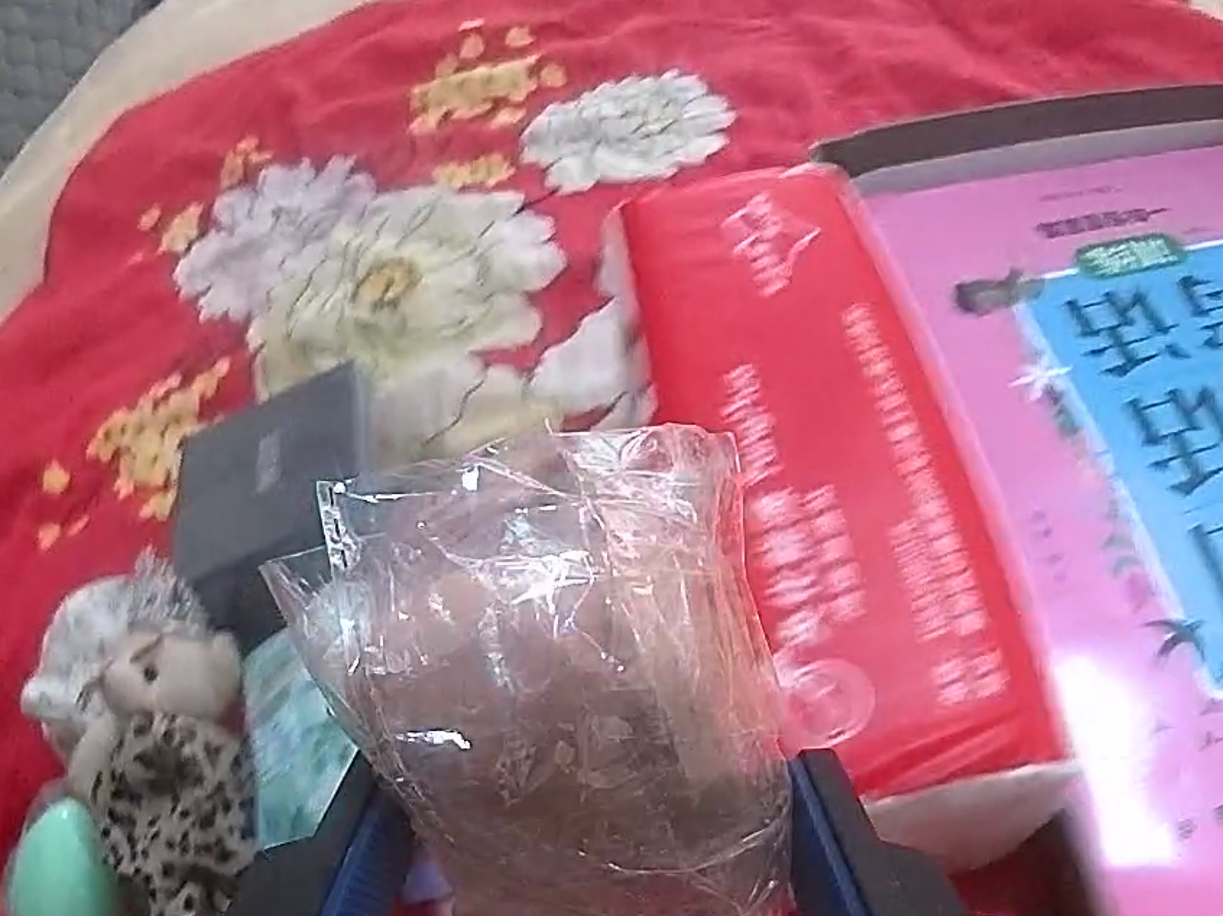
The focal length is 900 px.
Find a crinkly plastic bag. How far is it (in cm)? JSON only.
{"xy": [531, 627], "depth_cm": 9.7}
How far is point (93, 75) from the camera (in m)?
0.858
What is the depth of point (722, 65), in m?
0.432
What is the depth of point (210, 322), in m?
0.449
